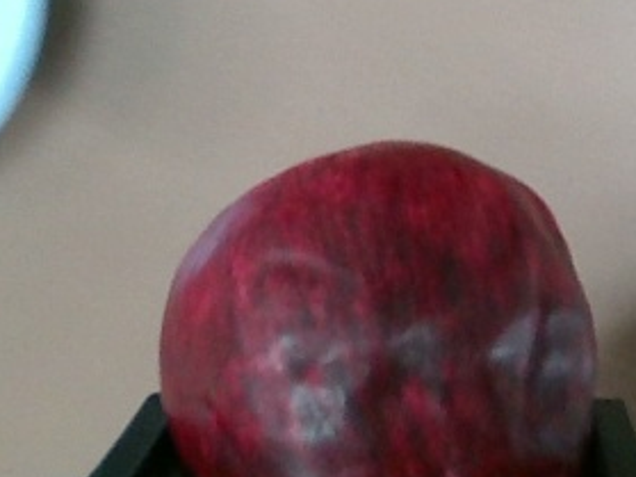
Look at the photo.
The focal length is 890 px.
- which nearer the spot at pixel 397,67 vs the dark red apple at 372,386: the dark red apple at 372,386
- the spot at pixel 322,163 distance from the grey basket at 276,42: grey basket not visible
